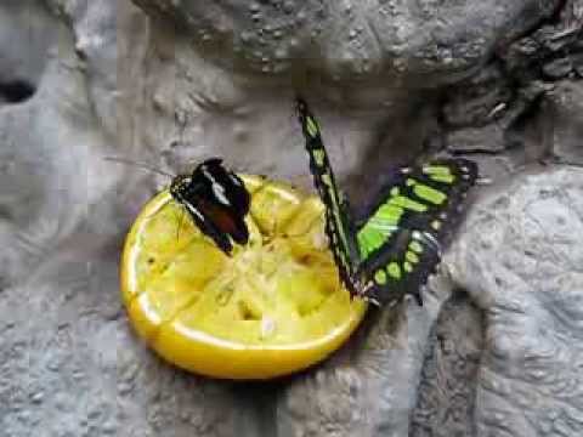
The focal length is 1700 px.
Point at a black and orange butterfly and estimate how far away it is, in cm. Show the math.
Location: (210, 200)
Edge pixels: (106, 158), (248, 232)
Apparent size = sqrt((248 - 106)^2 + (232 - 158)^2) = 160 px
Actual size: about 4.9 cm
Depth = focal length * actual size / apparent size = 1700 * 4.9 / 160 = 52.1 cm
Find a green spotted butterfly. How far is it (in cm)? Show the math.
Location: (389, 222)
Edge pixels: (296, 103), (437, 264)
Apparent size = sqrt((437 - 296)^2 + (264 - 103)^2) = 214 px
Actual size: about 6.3 cm
Depth = focal length * actual size / apparent size = 1700 * 6.3 / 214 = 50.0 cm
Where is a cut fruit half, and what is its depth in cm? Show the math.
Location: (237, 288)
Edge pixels: (120, 276), (366, 305)
Apparent size = sqrt((366 - 120)^2 + (305 - 276)^2) = 248 px
Actual size: about 7.5 cm
Depth = focal length * actual size / apparent size = 1700 * 7.5 / 248 = 51.4 cm
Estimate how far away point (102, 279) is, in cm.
55.5
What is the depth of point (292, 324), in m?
0.503
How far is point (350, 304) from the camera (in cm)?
50.8
